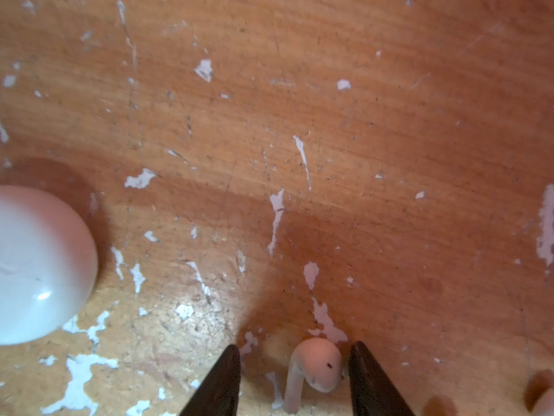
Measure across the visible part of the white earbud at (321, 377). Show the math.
True size ~ 2.1 cm
Endpoints: (287, 372), (341, 380)
Size in the image = sqrt((341 - 287)**2 + (380 - 372)**2) = 55 px
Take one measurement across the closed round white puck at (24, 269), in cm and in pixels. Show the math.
True size ~ 4.8 cm
Endpoints: (24, 187), (24, 342)
Size in the image = 342 - 187 = 155 px
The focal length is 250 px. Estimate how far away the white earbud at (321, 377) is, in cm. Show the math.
Distance = focal length * true size / size in the image = 250 * 2.1 / 55 = 9.5 cm
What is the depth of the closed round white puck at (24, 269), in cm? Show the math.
Distance = focal length * true size / size in the image = 250 * 4.8 / 155 = 7.7 cm
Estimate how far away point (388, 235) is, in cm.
9.4
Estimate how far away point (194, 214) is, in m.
0.09
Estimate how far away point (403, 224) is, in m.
0.09
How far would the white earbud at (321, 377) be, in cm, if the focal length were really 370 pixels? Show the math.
Distance = focal length * true size / size in the image = 370 * 2.1 / 55 = 14.1 cm
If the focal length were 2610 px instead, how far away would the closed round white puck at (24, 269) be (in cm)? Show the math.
Distance = focal length * true size / size in the image = 2610 * 4.8 / 155 = 80.8 cm
